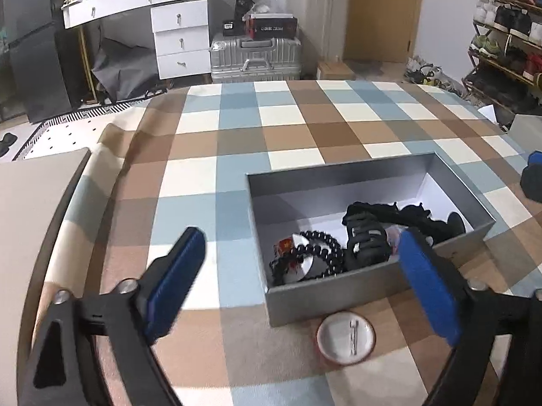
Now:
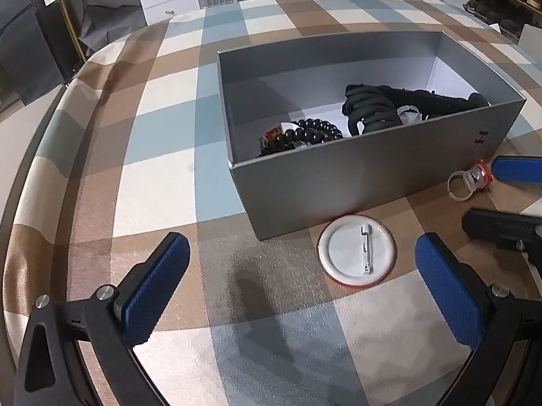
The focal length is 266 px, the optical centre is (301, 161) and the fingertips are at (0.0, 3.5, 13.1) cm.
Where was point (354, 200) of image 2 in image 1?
[347, 303]
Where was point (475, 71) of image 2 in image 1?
[457, 192]
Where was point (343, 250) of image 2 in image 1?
[335, 338]
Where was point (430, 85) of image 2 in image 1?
[419, 195]
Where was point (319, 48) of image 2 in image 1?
[329, 174]
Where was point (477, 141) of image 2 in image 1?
[450, 257]
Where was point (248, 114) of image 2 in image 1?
[265, 220]
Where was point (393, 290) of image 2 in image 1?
[371, 367]
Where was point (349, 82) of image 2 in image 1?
[350, 200]
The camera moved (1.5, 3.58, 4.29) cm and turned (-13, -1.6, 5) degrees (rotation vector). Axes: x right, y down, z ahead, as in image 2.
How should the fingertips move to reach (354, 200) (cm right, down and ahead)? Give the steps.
In image 1: (347, 303)
Lens distortion: too large to triangulate
Depth ~ 13.5 cm
Right of the camera = (x - centre x) * depth / focal length = (354 - 301) * 13.5 / 266 = 2.7 cm
Down from the camera = (y - centre y) * depth / focal length = (200 - 161) * 13.5 / 266 = 2.0 cm
Offset = (right, down, depth) - fingertips = (2.7, 2.0, 13.5) - (0.0, 3.5, 13.1) = (2.7, -1.5, 0.4) cm
Between the fingers? maybe
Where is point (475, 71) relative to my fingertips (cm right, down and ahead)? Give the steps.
In image 1: (457, 192)
Lens distortion: too large to triangulate
Depth ~ 16.1 cm
Right of the camera ~ 13.1 cm
Down from the camera ~ -6.8 cm
Offset = (right, down, depth) - fingertips = (13.1, -6.8, 16.1) - (0.0, 3.5, 13.1) = (13.1, -10.3, 3.0) cm
Between the fingers? no
